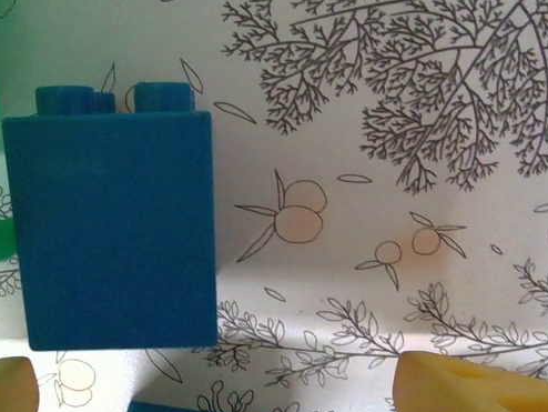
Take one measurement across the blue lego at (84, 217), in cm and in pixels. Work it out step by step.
True span ≈ 3.1 cm
Edges: (15, 220), (213, 213)
Span in the image = √((213 − 15)² + (220 − 213)²) = 198 px
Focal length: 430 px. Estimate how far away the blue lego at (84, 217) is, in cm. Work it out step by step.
Distance from the camera = focal length × true span ÷ span in the image = 430 × 3.1 ÷ 198 = 6.7 cm
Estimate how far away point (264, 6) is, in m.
0.090
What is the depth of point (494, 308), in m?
0.104
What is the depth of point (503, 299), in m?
0.104
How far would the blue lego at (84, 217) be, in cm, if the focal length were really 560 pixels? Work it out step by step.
Distance from the camera = focal length × true span ÷ span in the image = 560 × 3.1 ÷ 198 = 8.8 cm
